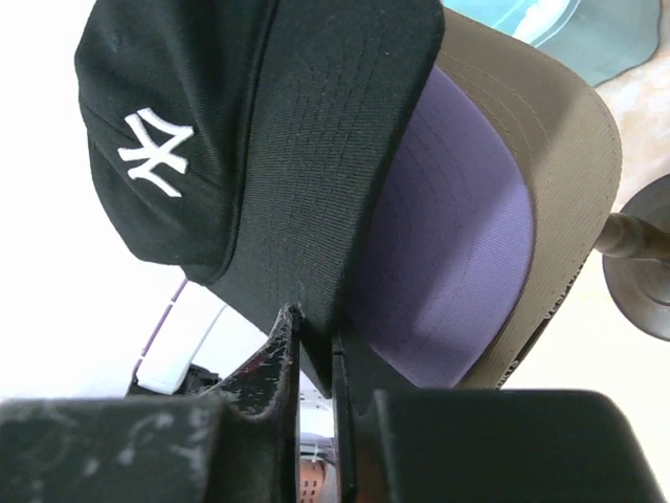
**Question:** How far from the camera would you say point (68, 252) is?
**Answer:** By my estimate, point (68, 252) is 788 millimeters from the camera.

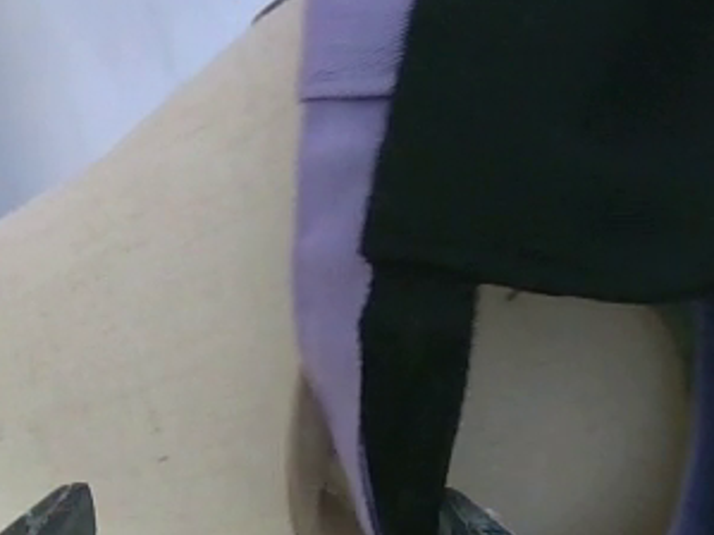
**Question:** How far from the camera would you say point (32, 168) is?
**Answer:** By my estimate, point (32, 168) is 802 millimeters from the camera.

